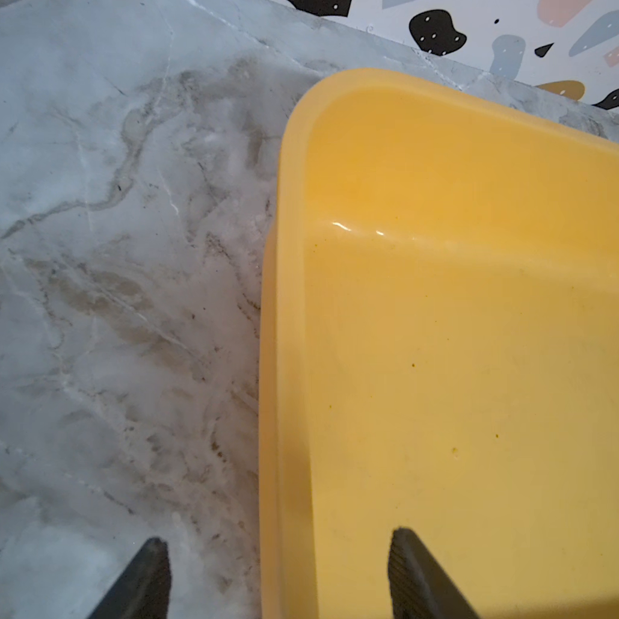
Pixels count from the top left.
Measured left/right from the fingertips, the shallow yellow plastic tray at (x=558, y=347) sits 6.0 in to the right.
Measured along the approach axis, the fingertips are short of the shallow yellow plastic tray by 5.0 in.
